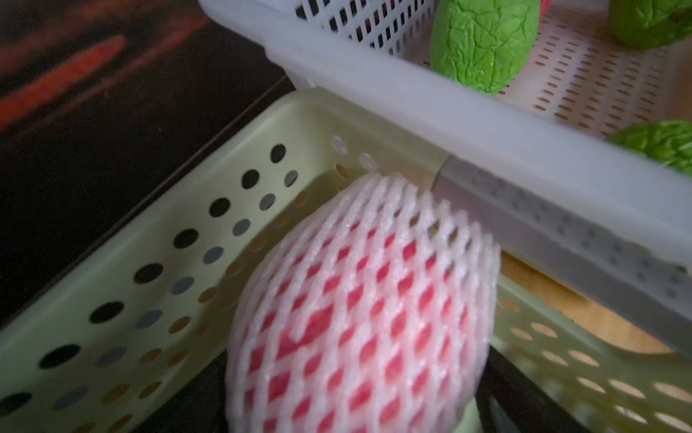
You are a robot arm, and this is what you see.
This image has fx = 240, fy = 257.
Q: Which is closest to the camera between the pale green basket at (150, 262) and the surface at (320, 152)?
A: pale green basket at (150, 262)
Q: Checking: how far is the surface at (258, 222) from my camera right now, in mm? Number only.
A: 100
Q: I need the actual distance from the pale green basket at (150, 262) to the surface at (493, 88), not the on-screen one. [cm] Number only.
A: 20.8
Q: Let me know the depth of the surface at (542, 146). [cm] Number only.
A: 5.0
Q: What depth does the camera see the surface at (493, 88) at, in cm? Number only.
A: 16.7
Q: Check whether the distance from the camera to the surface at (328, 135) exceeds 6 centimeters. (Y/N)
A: Y
